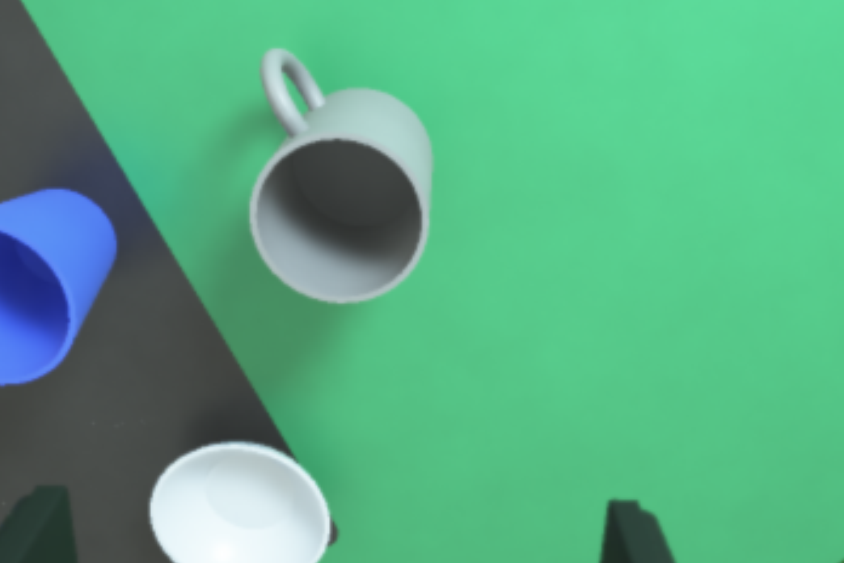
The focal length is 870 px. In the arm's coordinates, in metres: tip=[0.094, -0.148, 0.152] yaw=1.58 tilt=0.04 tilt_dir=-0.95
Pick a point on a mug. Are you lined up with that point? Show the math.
Mug: at (340, 188)
Spot straight below the gripper: (405, 163)
Gap right in the image ~ -0.039 m
Gap up in the image ~ -0.043 m
Image right, in the arm's axes = (cos(yaw), sin(yaw)) = (cos(1.58), sin(1.58)) = (-0.009, 1.000)
Image up, in the arm's axes = (-sin(yaw), cos(yaw)) = (-1.000, -0.009)
Move = gap right * image right + gap up * image up = -0.039 * (-0.009, 1.000) + (-0.043) * (-1.000, -0.009) = (0.043, -0.039) m
New position = tip + move = (0.094, -0.148) + (0.043, -0.039) = (0.137, -0.187) m
Length of the move = sqrt(0.043**2 + (-0.039)**2) = 0.058 m
Lined up (within 0.02 m)? 0.058 >= 0.02, so no
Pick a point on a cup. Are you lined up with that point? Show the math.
Cup: at (6, 285)
Spot straight below the gripper: (405, 163)
Gap right in the image ~ -0.228 m
Gap up in the image ~ -0.102 m
Image right, in the arm's axes = (cos(yaw), sin(yaw)) = (cos(1.58), sin(1.58)) = (-0.009, 1.000)
Image up, in the arm's axes = (-sin(yaw), cos(yaw)) = (-1.000, -0.009)
Move = gap right * image right + gap up * image up = -0.228 * (-0.009, 1.000) + (-0.102) * (-1.000, -0.009) = (0.104, -0.227) m
New position = tip + move = (0.094, -0.148) + (0.104, -0.227) = (0.198, -0.375) m
Length of the move = sqrt(0.104**2 + (-0.227)**2) = 0.250 m
Lined up (within 0.02 m)? 0.250 >= 0.02, so no
